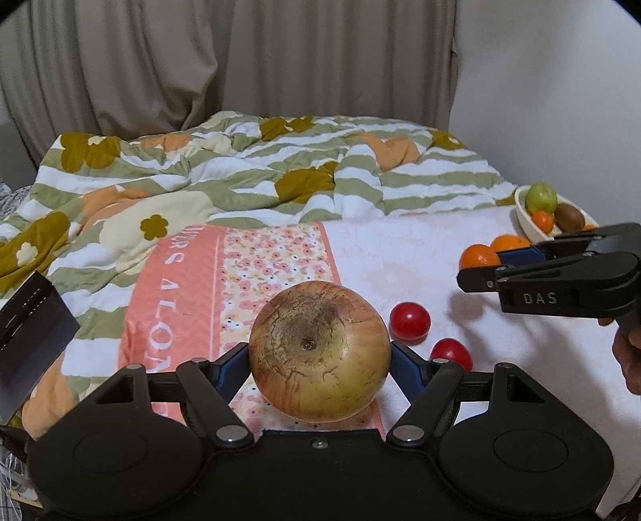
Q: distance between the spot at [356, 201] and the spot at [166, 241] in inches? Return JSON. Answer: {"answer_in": 16.5}
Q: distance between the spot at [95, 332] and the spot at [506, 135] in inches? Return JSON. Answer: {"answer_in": 56.0}
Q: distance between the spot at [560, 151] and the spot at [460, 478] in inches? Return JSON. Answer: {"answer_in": 44.1}
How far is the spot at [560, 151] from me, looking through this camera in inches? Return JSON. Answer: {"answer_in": 27.2}
